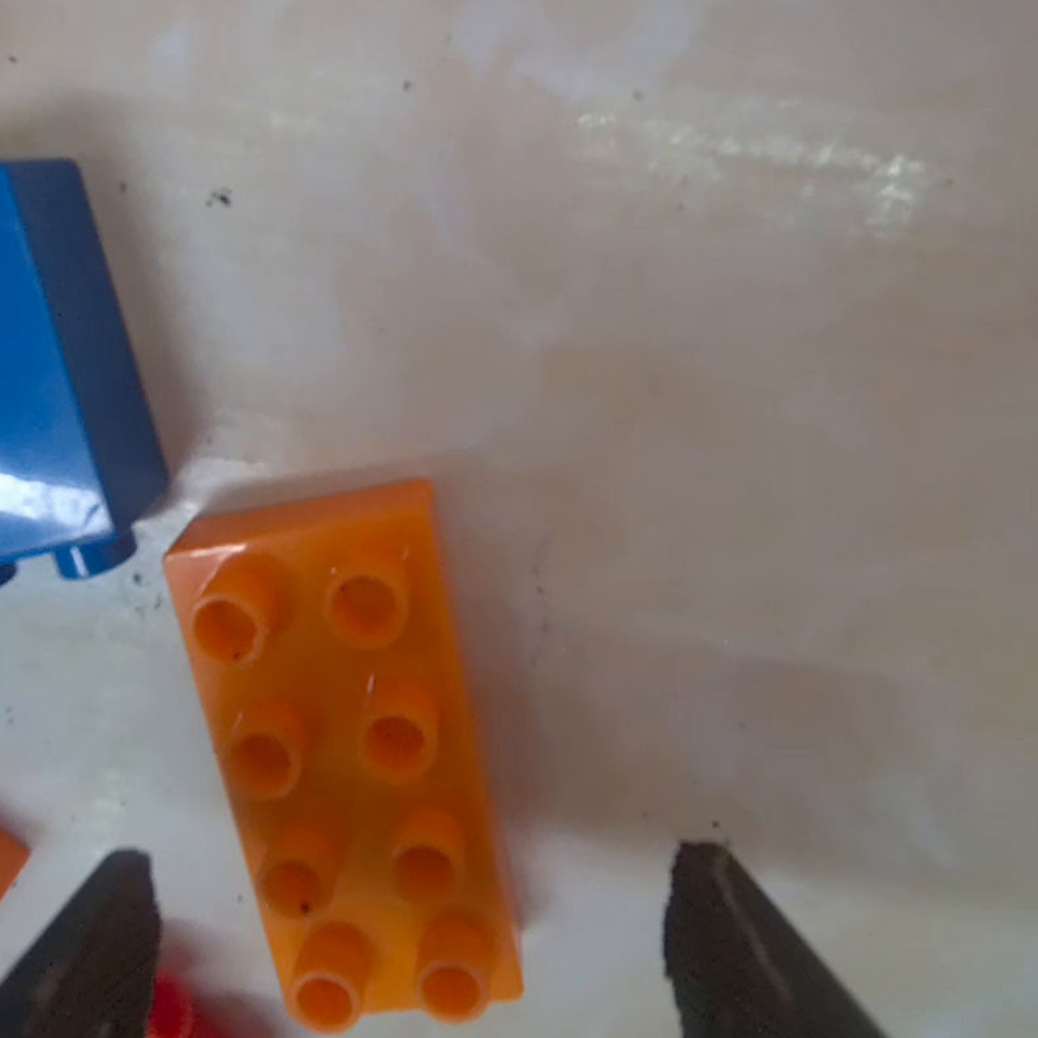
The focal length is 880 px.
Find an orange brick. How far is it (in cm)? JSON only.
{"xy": [307, 591], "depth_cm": 10.1}
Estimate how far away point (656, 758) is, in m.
0.114
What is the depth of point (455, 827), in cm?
10.6
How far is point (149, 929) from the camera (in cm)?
9.8
